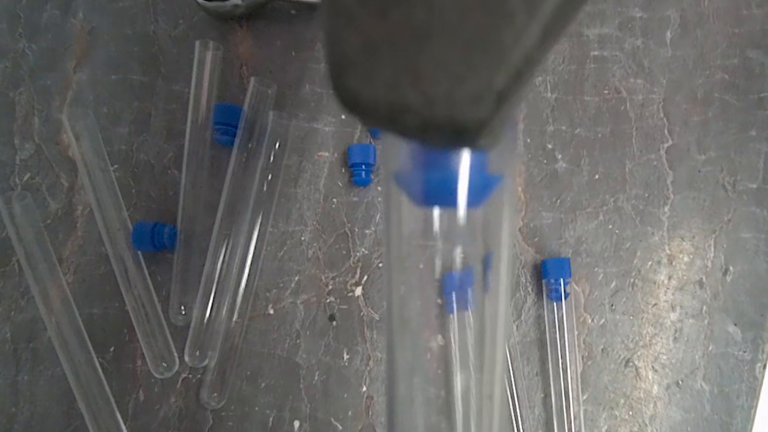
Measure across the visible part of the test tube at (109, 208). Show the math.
True span ≈ 15.9 cm
Endpoints: (73, 107), (168, 376)
Apparent span = √((168 − 73)² + (376 − 107)²) = 285 px
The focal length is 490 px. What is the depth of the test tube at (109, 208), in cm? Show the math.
Distance from the camera = focal length × true span ÷ apparent span = 490 × 15.9 ÷ 285 = 27.3 cm
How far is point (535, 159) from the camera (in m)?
0.28
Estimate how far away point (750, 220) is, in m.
0.27
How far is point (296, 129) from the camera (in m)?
0.28
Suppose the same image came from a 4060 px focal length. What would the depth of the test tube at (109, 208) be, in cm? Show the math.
Distance from the camera = focal length × true span ÷ apparent span = 4060 × 15.9 ÷ 285 = 226.5 cm
